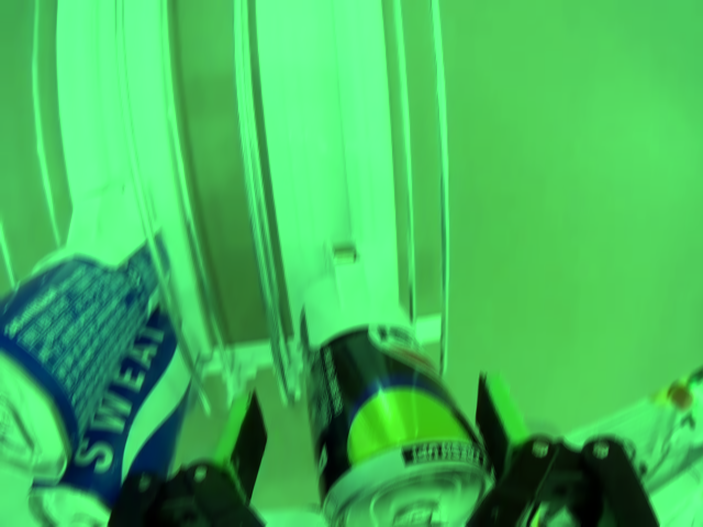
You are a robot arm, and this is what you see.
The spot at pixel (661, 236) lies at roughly 0.273 meters from the camera.
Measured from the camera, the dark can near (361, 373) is 0.138 meters away.
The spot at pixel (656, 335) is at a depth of 0.317 meters.
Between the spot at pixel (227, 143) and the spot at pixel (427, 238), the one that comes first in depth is the spot at pixel (227, 143).
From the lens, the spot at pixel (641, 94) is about 0.221 meters away.
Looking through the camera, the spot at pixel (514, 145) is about 0.221 meters away.
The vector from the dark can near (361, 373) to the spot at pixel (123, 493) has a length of 0.088 meters.
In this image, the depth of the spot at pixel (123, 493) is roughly 0.080 meters.
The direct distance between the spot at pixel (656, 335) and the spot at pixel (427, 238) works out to 0.280 meters.
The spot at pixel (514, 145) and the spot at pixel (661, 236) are 0.180 meters apart.
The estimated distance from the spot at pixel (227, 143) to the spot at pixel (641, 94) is 0.292 meters.
